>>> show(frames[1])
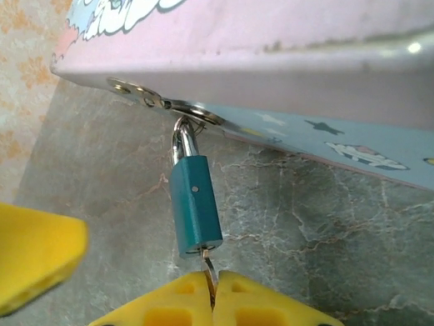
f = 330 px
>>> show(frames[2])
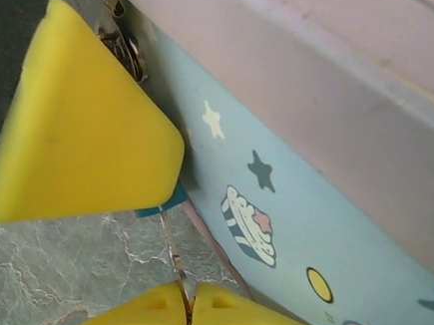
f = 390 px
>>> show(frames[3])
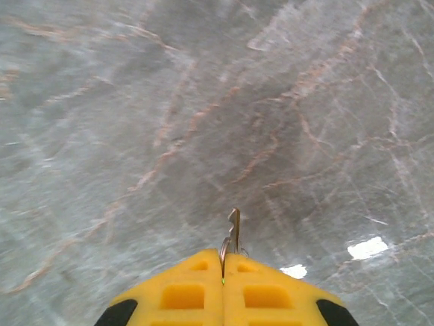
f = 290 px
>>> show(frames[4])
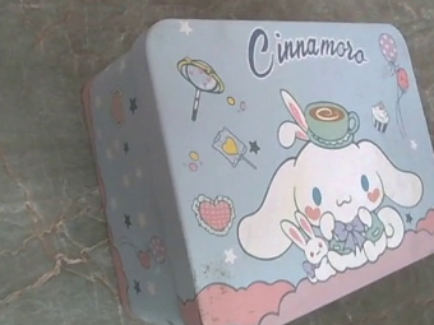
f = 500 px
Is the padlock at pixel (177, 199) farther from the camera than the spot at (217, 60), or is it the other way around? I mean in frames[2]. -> the padlock at pixel (177, 199)
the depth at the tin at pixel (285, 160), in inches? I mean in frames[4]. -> Estimated at 8.6 in.
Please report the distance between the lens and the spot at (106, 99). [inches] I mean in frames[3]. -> The spot at (106, 99) sits about 4.5 in away.
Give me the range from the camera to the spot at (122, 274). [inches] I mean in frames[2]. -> That's 6.9 in.
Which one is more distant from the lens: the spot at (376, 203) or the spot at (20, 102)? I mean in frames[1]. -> The farther one is the spot at (20, 102).
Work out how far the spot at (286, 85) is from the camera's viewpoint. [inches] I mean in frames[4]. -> Its depth is about 8.9 in.
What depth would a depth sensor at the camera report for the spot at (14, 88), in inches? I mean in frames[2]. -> 2.2 in or so.
